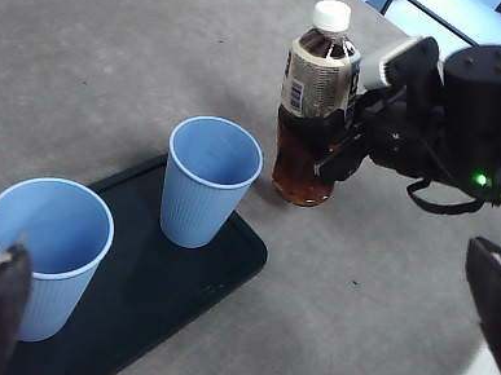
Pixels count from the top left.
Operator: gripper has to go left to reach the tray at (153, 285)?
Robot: yes
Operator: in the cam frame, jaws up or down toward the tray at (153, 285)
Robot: It's down.
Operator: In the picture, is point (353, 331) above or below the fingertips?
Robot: Point (353, 331) appears below the fingertips in the picture.
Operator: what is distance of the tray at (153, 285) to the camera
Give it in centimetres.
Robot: Roughly 52.3 cm.
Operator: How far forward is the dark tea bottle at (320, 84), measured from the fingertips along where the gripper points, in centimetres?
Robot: Around 39.0 cm to go.
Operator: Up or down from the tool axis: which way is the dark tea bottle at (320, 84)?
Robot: Go down.
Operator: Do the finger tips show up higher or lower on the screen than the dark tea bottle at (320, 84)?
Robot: In the picture, the finger tips appear lower than the dark tea bottle at (320, 84).
